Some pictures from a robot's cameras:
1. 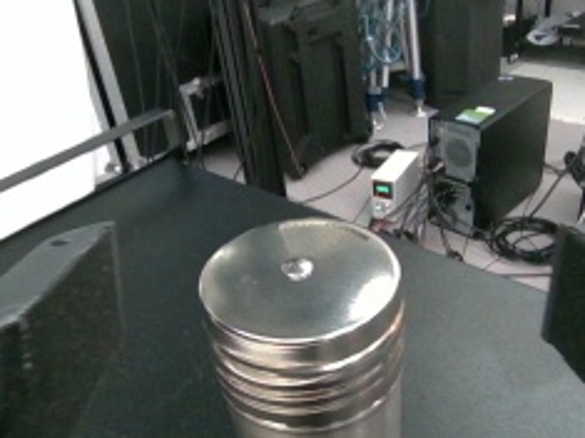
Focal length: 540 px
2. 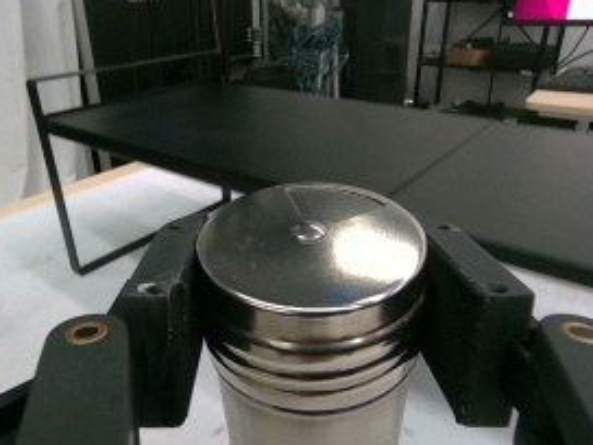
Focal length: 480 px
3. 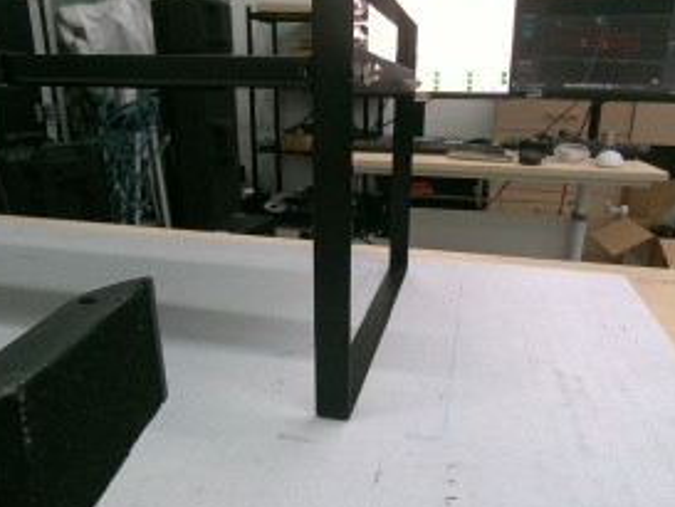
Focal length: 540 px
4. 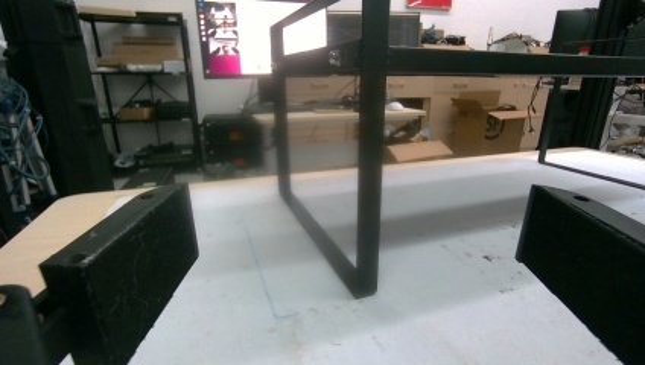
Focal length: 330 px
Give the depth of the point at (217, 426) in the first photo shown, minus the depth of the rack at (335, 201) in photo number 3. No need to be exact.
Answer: -3 centimeters.
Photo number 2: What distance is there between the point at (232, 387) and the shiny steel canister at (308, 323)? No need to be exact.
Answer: 2 centimeters.
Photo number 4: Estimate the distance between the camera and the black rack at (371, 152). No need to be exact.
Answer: 18 centimeters.
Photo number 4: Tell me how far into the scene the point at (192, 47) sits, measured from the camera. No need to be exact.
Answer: 273 centimeters.
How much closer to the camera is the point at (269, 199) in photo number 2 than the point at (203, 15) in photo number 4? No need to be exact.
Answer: 134 centimeters.
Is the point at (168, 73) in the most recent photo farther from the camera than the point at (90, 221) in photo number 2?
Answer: Yes.
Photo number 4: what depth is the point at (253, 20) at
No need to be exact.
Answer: 151 centimeters.
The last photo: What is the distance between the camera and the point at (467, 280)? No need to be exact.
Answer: 23 centimeters.
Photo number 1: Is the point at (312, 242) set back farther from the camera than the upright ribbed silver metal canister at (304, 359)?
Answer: Yes.
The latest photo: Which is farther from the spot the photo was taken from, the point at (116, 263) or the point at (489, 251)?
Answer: The point at (489, 251).
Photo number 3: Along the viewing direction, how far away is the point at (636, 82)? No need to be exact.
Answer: 144 centimeters.
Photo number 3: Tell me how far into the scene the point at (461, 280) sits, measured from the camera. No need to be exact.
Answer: 40 centimeters.
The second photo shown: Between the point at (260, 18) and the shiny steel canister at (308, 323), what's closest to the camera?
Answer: The shiny steel canister at (308, 323).
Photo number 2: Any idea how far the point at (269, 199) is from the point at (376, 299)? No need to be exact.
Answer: 4 centimeters.
